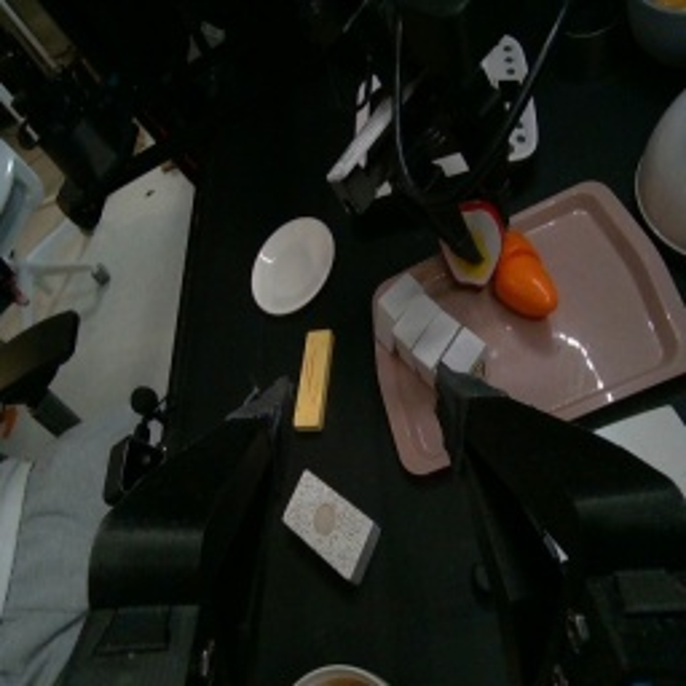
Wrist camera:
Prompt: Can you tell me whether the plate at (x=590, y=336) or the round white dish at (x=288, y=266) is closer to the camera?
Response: The plate

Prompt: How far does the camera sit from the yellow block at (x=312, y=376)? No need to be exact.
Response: Around 43 centimetres

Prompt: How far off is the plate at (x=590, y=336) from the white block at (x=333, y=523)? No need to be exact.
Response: Around 24 centimetres

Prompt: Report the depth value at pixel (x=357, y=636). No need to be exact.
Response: Around 32 centimetres

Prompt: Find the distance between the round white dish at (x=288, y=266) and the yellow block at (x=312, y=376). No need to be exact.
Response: Around 14 centimetres

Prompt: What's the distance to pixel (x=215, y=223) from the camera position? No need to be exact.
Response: Around 62 centimetres

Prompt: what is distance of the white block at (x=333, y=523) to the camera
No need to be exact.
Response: Around 35 centimetres

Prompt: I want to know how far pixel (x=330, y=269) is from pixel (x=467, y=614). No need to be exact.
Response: Around 31 centimetres

